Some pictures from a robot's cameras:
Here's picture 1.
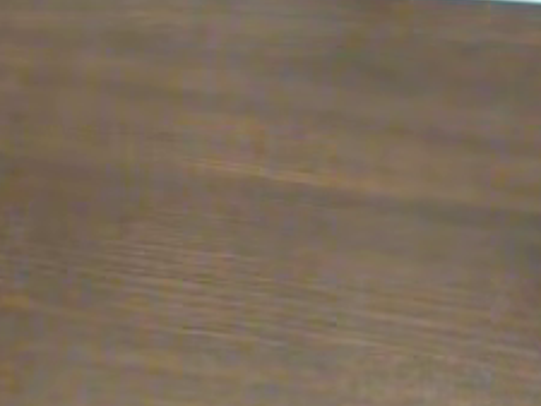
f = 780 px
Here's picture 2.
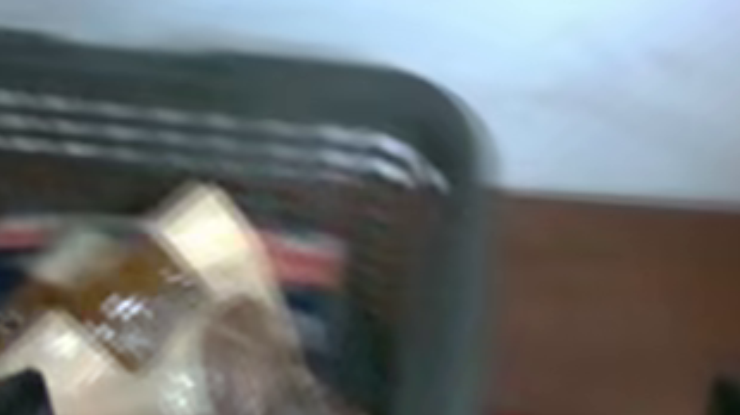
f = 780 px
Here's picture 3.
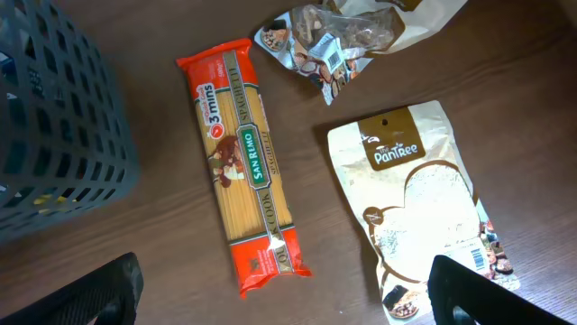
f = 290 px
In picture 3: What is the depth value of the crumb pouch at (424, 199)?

34.2 centimeters.

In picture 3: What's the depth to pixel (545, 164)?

35.1 centimeters.

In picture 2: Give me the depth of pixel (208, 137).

50.2 centimeters.

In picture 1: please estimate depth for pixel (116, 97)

53.5 centimeters.

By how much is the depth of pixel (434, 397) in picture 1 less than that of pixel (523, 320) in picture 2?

20.9 centimeters.

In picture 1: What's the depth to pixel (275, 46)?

54.8 centimeters.

